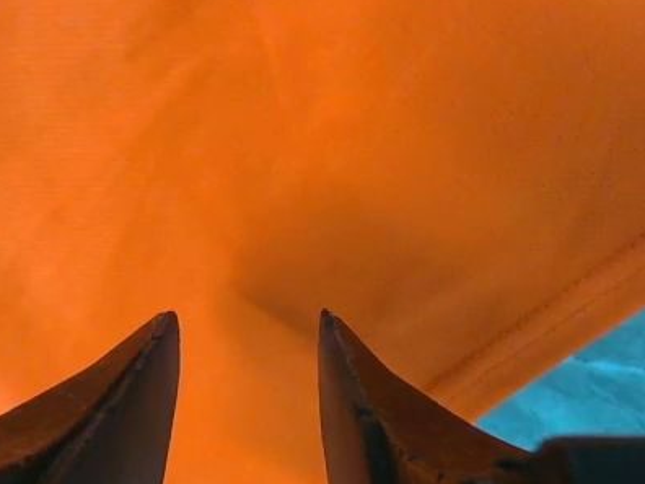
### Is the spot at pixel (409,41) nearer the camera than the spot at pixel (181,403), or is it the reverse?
The spot at pixel (409,41) is in front.

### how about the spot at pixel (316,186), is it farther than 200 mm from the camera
nope

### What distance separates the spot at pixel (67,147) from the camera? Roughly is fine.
Approximately 160 mm.

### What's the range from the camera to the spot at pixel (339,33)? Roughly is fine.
142 mm from the camera.

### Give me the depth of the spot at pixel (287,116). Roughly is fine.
Around 152 mm.

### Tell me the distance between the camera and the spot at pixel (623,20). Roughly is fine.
Depth: 137 mm.

